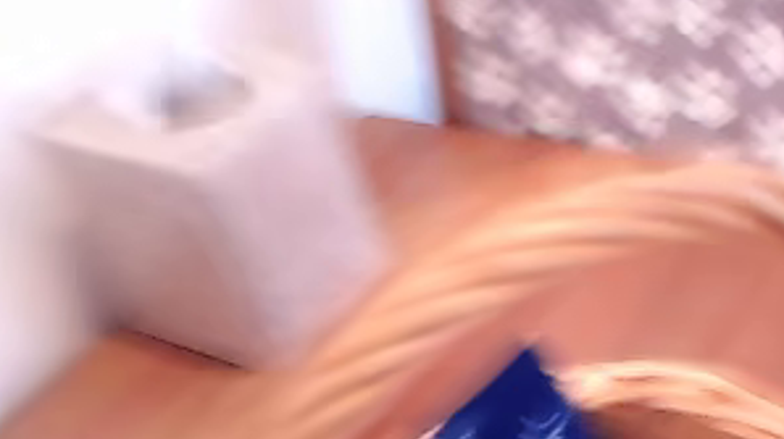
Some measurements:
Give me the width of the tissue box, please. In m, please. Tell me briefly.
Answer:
About 0.144 meters across.
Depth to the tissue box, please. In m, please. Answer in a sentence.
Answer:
That's 0.534 meters.
